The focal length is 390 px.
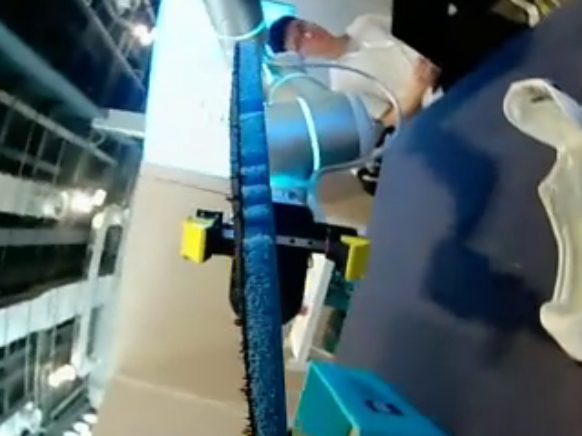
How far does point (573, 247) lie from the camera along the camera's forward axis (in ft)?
0.821

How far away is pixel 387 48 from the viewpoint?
1.468m

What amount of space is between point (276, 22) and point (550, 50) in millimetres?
1330

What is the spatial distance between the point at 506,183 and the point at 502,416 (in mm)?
318

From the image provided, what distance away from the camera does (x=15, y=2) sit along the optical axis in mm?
3157

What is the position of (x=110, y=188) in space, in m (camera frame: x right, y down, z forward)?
(-3.180, -0.608, 6.333)

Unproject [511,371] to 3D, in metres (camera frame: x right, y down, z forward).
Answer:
(0.258, 0.166, 0.367)

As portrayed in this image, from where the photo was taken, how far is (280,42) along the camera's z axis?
1558mm

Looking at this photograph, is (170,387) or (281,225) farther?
(170,387)

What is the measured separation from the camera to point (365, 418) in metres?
0.450

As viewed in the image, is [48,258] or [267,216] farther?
[48,258]

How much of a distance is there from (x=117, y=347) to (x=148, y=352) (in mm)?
249

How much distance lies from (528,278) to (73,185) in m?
6.620

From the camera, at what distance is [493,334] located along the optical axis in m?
0.425

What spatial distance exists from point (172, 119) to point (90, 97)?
4.379 metres

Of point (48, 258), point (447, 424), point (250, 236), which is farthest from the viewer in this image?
point (48, 258)

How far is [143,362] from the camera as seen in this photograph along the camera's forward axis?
8.256 feet

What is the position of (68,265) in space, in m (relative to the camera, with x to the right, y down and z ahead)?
(-3.885, 0.700, 5.918)

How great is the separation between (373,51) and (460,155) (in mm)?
1016

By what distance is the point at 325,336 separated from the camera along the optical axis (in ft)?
6.491

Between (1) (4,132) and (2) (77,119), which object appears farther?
(2) (77,119)

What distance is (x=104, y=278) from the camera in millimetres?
6093

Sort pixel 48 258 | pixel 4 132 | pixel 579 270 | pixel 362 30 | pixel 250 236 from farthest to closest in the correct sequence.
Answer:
pixel 48 258
pixel 4 132
pixel 362 30
pixel 579 270
pixel 250 236
